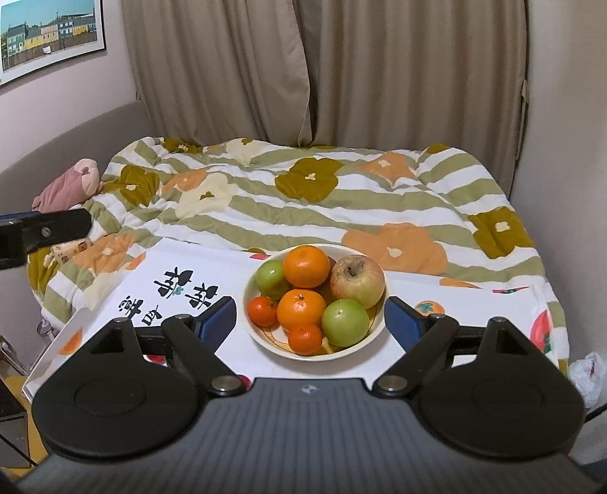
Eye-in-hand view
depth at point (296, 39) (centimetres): 97
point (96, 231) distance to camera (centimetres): 86
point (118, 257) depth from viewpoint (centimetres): 79
